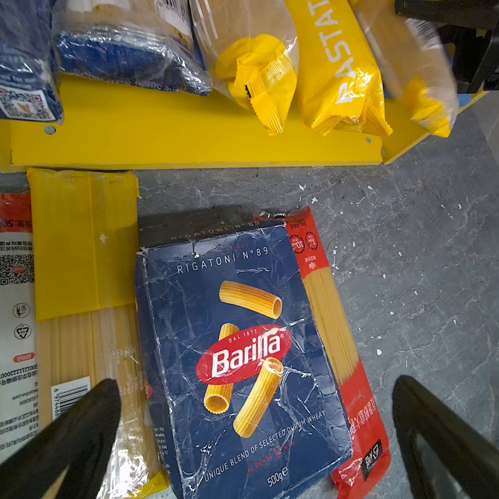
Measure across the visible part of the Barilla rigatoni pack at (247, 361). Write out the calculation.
True span ≈ 15.0 cm
Endpoints: (145, 373), (325, 353)
Apparent span = √((325 − 145)² + (373 − 353)²) = 181 px
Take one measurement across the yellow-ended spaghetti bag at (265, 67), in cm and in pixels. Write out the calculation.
True span ≈ 6.0 cm
Endpoints: (207, 67), (298, 67)
Apparent span = 298 − 207 = 91 px
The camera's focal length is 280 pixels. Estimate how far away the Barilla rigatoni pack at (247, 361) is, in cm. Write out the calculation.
Depth = focal length × true span ÷ apparent span = 280 × 15.0 ÷ 181 = 23.2 cm
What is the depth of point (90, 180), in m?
0.263
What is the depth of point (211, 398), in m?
0.216
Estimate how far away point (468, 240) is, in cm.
49.1
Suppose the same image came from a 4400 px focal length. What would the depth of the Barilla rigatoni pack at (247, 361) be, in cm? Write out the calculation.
Depth = focal length × true span ÷ apparent span = 4400 × 15.0 ÷ 181 = 364.6 cm
